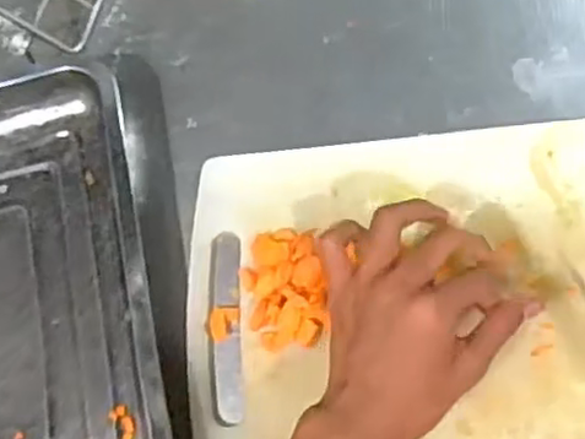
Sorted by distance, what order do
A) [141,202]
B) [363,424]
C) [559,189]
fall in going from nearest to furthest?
[363,424] < [559,189] < [141,202]

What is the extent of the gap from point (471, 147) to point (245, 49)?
0.645 feet

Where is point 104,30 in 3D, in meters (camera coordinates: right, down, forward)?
(-0.145, -0.151, 0.618)

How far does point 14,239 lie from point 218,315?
0.164 meters

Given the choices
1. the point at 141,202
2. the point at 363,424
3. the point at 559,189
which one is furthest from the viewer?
the point at 141,202

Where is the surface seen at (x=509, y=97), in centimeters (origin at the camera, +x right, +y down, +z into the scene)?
(16.5, -9.2, 55.3)

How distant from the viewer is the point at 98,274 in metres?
0.572

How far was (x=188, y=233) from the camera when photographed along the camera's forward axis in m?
0.568

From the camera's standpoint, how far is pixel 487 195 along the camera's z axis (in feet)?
1.721

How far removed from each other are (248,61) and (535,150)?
0.767ft

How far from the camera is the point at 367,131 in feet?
1.879

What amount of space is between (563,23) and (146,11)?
0.332 metres

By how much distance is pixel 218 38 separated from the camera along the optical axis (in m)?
0.610

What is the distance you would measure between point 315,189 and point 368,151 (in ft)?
0.155

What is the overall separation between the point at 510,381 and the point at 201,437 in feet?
0.673

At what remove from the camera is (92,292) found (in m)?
0.571

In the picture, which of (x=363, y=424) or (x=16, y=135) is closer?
(x=363, y=424)

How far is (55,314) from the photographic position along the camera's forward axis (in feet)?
1.890

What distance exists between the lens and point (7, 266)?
0.590 m

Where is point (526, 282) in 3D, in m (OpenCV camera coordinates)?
(0.160, 0.043, 0.504)

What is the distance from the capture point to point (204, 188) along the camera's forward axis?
1.868ft
